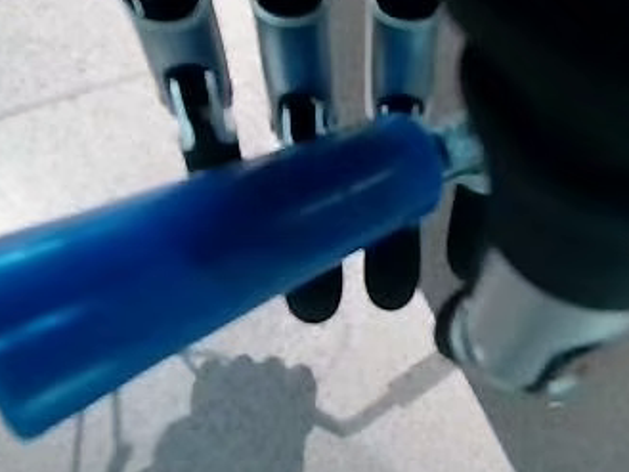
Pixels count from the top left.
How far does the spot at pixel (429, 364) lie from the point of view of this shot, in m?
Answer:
Roughly 0.479 m
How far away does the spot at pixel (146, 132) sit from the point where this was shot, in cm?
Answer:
Roughly 45.5 cm
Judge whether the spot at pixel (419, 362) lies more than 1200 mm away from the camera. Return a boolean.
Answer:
False
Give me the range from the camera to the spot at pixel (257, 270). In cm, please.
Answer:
Roughly 9.7 cm
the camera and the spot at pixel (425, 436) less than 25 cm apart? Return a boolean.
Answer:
False
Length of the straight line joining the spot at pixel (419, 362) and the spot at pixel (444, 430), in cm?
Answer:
Roughly 6.1 cm
